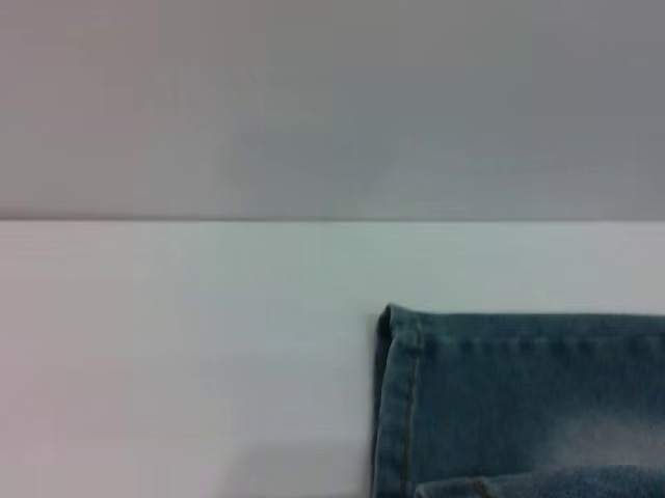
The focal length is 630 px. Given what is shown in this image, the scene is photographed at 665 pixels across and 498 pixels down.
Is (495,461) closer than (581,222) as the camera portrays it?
Yes

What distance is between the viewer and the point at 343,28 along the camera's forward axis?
318 mm

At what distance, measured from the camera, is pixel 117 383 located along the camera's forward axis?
0.340 metres

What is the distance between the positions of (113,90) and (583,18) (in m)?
0.246

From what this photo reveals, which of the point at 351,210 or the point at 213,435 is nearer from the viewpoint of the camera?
the point at 213,435

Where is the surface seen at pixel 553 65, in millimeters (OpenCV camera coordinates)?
(123, -101, 344)

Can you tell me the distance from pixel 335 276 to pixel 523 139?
5.64 inches

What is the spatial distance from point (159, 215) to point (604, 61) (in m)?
0.283

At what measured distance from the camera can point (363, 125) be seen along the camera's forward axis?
36.8cm

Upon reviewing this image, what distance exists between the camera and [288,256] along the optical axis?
41.7 cm

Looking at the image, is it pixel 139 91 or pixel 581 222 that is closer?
pixel 139 91

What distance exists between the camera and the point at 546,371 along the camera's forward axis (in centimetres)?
36.8

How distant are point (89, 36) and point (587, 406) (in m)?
0.327

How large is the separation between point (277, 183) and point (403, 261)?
0.099 m

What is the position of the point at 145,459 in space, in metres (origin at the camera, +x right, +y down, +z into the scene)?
(-0.088, 0.102, 0.312)

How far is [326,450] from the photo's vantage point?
0.324m

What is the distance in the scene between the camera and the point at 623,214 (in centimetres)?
45.2

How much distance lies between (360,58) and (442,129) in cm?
7.2

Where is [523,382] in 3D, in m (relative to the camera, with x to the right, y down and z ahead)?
(0.112, 0.074, 0.362)

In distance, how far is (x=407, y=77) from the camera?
34.4 cm

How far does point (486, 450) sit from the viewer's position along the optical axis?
0.333 meters
